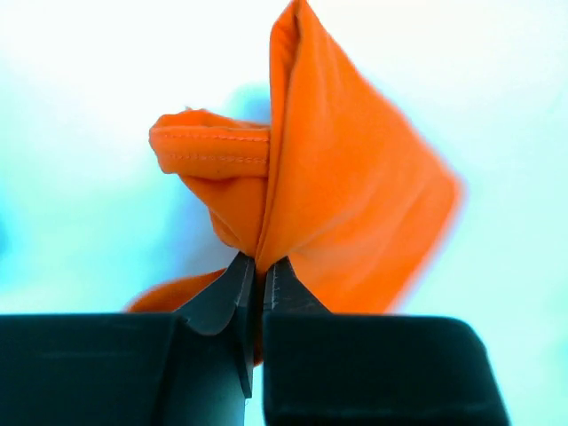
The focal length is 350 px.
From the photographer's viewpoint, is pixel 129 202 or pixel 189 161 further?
pixel 129 202

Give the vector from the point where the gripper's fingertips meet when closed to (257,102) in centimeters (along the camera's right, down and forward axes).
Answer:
(-0.9, -10.0, 10.6)

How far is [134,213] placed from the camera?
255mm

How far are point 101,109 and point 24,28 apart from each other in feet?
0.205

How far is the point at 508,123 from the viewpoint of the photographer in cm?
29.8

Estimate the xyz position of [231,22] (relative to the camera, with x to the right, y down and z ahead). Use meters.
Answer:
(-0.032, -0.135, 0.241)

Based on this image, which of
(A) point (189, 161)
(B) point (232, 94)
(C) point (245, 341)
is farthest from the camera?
(B) point (232, 94)

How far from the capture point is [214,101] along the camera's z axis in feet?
0.820

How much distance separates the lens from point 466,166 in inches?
11.77

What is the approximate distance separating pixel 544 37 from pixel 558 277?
22.6cm

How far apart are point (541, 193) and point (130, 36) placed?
14.50 inches

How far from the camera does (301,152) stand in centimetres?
13.2

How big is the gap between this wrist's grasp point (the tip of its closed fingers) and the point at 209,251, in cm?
13.2

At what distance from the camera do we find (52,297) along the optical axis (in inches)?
10.13

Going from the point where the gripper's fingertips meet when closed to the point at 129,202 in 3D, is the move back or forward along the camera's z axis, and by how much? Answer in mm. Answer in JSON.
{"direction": "forward", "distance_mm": 103}

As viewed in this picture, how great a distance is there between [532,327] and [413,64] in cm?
29.2

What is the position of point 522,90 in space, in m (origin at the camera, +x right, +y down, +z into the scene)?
(0.209, -0.107, 0.294)

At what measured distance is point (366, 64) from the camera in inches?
10.40

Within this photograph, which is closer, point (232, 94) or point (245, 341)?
point (245, 341)

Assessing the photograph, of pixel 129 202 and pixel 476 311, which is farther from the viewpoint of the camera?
pixel 476 311

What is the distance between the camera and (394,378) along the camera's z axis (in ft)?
0.101

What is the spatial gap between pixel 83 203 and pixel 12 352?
244mm

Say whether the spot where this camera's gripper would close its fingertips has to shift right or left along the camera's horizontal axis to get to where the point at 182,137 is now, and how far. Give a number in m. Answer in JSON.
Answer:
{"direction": "left", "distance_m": 0.027}

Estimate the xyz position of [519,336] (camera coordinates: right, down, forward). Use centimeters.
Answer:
(24.8, 12.3, 35.3)

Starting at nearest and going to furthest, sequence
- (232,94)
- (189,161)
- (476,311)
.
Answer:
1. (189,161)
2. (232,94)
3. (476,311)

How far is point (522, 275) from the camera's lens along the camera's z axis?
1.103 feet

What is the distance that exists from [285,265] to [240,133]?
49 millimetres
